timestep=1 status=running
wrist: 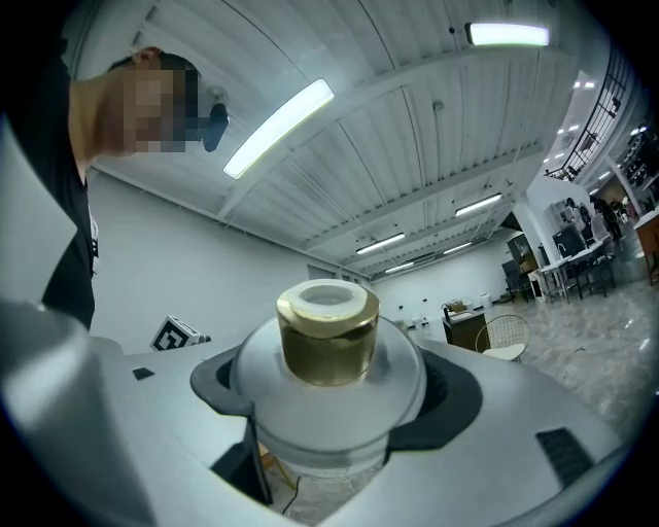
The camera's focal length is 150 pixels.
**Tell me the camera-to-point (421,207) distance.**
around 2.94 meters

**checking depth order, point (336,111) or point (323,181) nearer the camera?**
point (336,111)

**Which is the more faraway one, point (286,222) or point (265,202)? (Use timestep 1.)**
point (286,222)

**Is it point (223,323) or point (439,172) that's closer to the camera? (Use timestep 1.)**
point (223,323)

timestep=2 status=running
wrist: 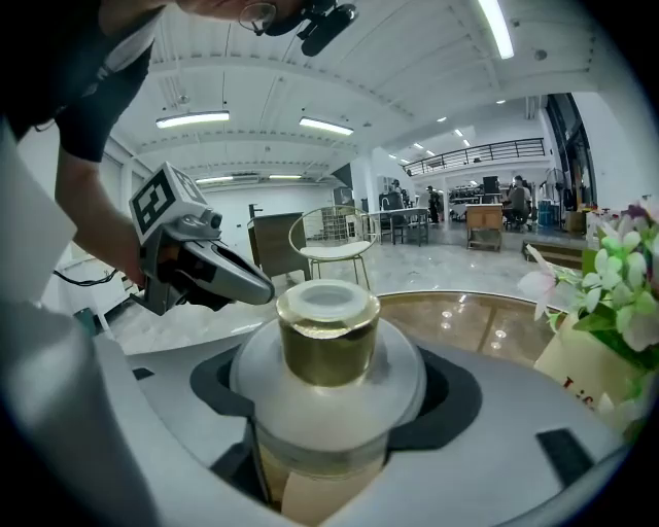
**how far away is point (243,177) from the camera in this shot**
around 4.42 meters

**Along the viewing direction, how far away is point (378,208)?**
around 4.14 meters

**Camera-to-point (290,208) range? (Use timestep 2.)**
around 5.32 meters

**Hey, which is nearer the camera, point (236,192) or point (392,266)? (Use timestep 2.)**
point (392,266)

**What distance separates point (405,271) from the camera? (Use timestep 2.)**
around 1.68 meters

